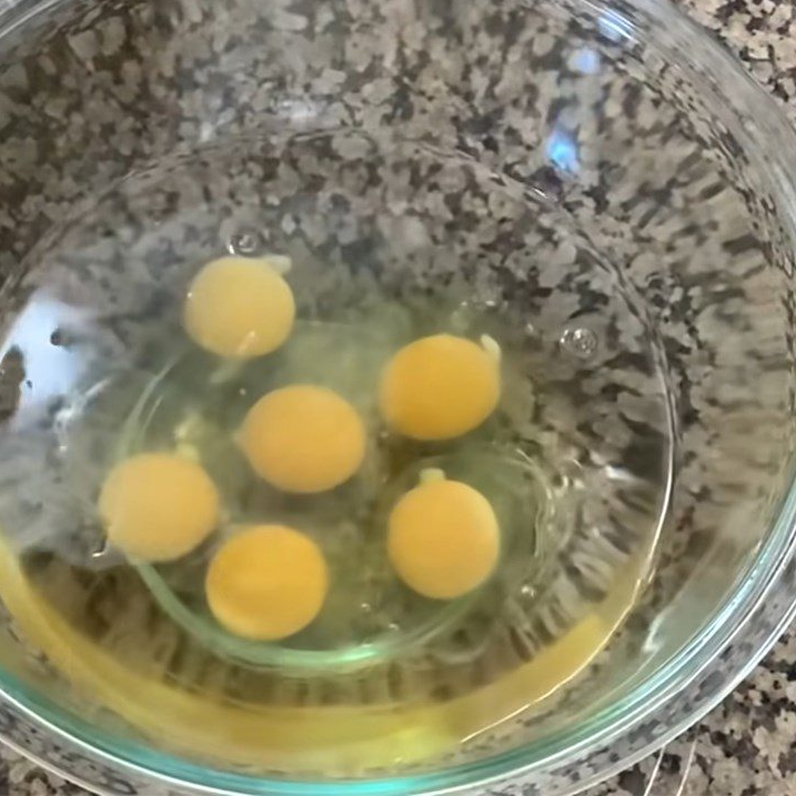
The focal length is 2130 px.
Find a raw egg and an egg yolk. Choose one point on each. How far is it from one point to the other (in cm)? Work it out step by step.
Raw egg: pixel (443, 537), depth ~ 63.7 cm
Egg yolk: pixel (303, 439), depth ~ 64.8 cm
Difference in the image plane ~ 5.1 cm
Depth difference = 64.8 - 63.7 = 1.1 cm
Total distance = sqrt(difference in the image plane**2 + depth difference**2) = sqrt(5.1**2 + 1.1**2) = 5.2 cm
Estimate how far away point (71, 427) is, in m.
0.667
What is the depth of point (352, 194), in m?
0.677
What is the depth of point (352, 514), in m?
0.658
